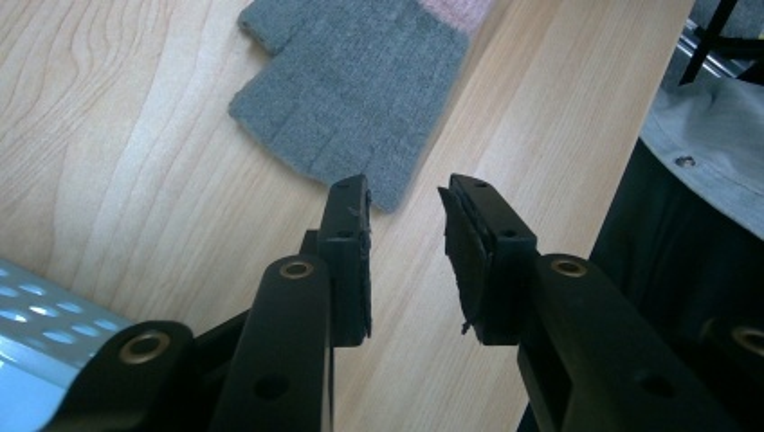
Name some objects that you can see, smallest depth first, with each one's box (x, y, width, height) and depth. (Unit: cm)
1. light blue plastic basket: [0, 259, 132, 173], 12.0 cm
2. gray knit glove: [229, 0, 263, 212], 20.0 cm

